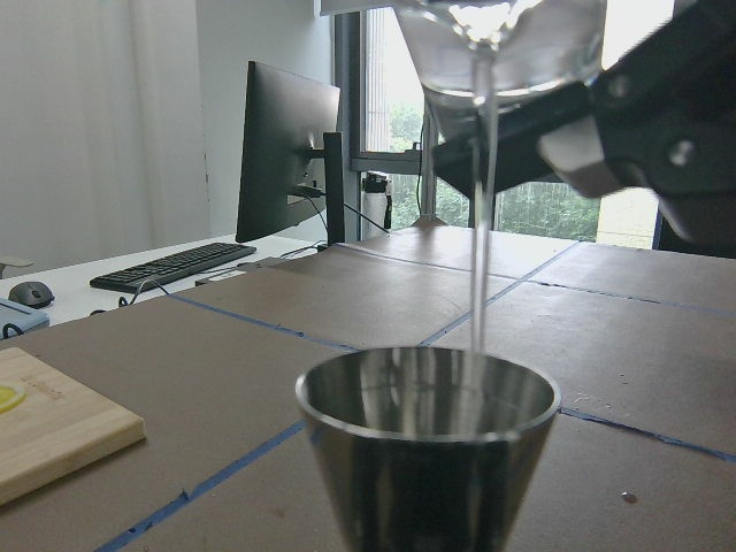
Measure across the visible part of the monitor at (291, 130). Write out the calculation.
True size ≈ 31.1 cm
Endpoints: (290, 225), (292, 73)
Apparent size = sqrt((292 - 290)^2 + (225 - 73)^2) = 152 px
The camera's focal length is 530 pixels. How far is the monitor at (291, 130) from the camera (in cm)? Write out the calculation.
Depth = focal length * true size / apparent size = 530 * 31.1 / 152 = 108.4 cm
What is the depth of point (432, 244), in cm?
116.8
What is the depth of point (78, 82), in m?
2.486
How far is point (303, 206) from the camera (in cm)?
122.5
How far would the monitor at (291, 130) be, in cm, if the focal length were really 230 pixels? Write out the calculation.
Depth = focal length * true size / apparent size = 230 * 31.1 / 152 = 47.1 cm
